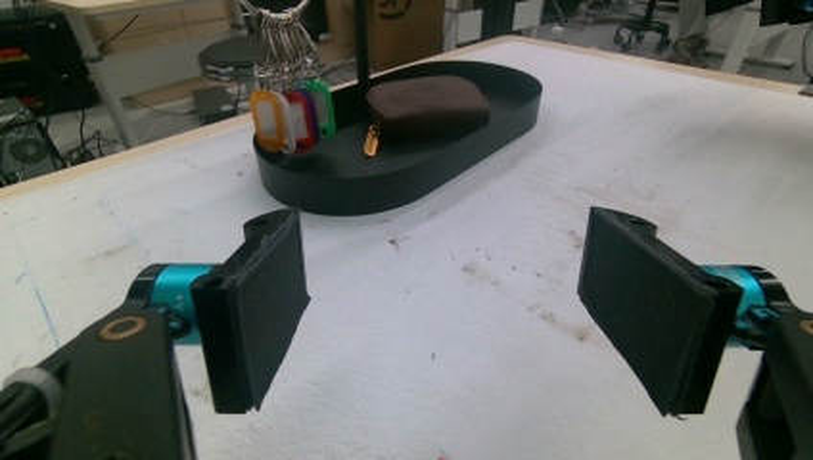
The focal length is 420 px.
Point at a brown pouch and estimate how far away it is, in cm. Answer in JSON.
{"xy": [424, 108], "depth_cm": 36.5}
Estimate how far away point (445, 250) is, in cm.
25.5
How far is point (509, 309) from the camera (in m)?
0.216
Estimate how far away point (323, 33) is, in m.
2.681
